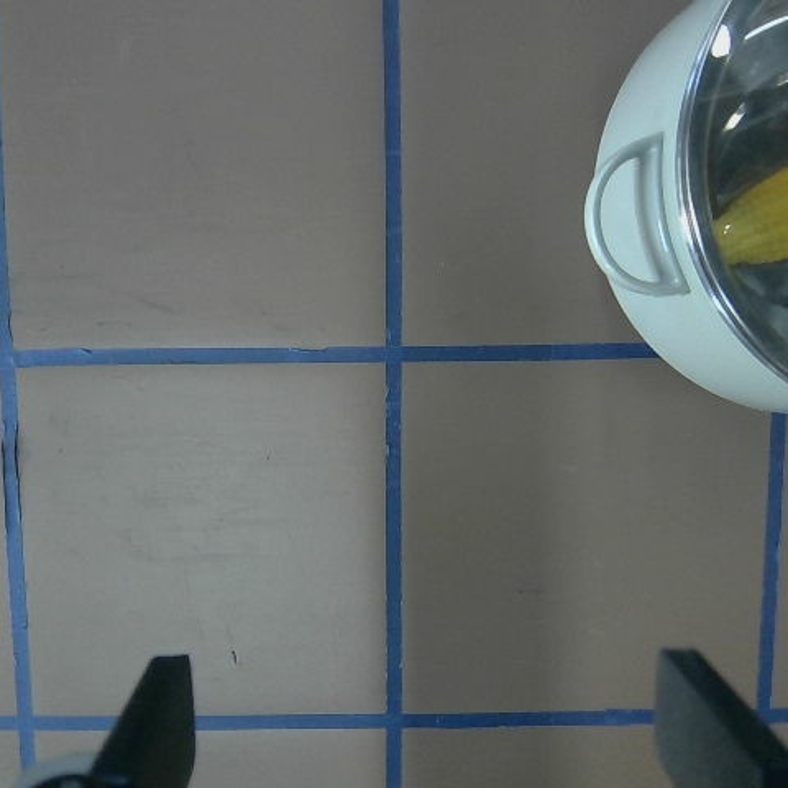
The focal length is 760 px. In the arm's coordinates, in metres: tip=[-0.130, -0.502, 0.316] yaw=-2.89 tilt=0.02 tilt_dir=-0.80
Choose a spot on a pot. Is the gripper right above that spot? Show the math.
Pot: at (733, 206)
Spot straight below the gripper: (385, 444)
Gap right in the image ≈ 0.179 m
Gap up in the image ≈ 0.133 m
Image right, in the arm's axes = (cos(yaw), sin(yaw)) = (cos(-2.89), sin(-2.89)) = (-0.969, -0.249)
Image up, in the arm's axes = (-sin(yaw), cos(yaw)) = (0.249, -0.969)
Move = gap right × image right + gap up × image up = 0.179 × (-0.969, -0.249) + 0.133 × (0.249, -0.969) = (-0.140, -0.173) m
New position = tip + move = (-0.130, -0.502) + (-0.140, -0.173) = (-0.270, -0.675) m
Length of the move = √((-0.140)² + (-0.173)²) = 0.223 m
Lined up (within 0.02 m)? 0.223 ≥ 0.02, so no
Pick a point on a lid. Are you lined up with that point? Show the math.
Lid: at (778, 127)
Spot straight below the gripper: (385, 444)
Gap right in the image ≈ 0.215 m
Gap up in the image ≈ 0.179 m
Image right, in the arm's axes = (cos(yaw), sin(yaw)) = (cos(-2.89), sin(-2.89)) = (-0.969, -0.249)
Image up, in the arm's axes = (-sin(yaw), cos(yaw)) = (0.249, -0.969)
Move = gap right × image right + gap up × image up = 0.215 × (-0.969, -0.249) + 0.179 × (0.249, -0.969) = (-0.164, -0.227) m
New position = tip + move = (-0.130, -0.502) + (-0.164, -0.227) = (-0.294, -0.729) m
Length of the move = √((-0.164)² + (-0.227)²) = 0.280 m
Lined up (within 0.02 m)? 0.280 ≥ 0.02, so no
